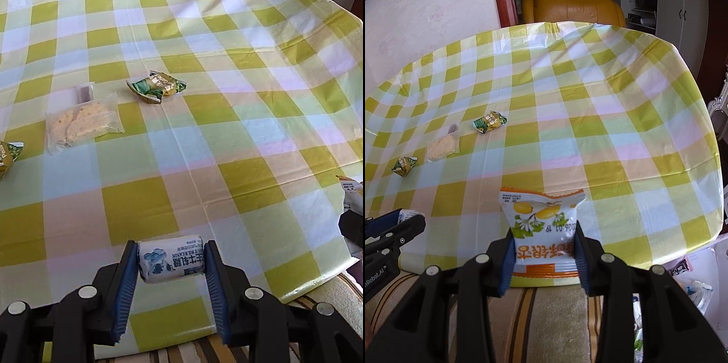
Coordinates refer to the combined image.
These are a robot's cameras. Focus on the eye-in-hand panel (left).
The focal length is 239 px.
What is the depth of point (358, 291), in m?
0.167
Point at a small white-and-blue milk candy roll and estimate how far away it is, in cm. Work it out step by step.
Position in the image: (168, 259)
Edge pixels: (169, 237), (174, 278)
Apparent size = √((174 − 169)² + (278 − 237)²) = 41 px
Real size ≈ 2.0 cm
Depth = focal length × real size / apparent size = 239 × 2.0 / 41 = 11.7 cm
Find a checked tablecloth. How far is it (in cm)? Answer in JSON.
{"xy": [248, 86], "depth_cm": 31.3}
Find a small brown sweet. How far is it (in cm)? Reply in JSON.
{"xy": [85, 92], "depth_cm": 25.9}
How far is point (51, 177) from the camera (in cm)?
20.9
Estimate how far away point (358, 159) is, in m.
0.265
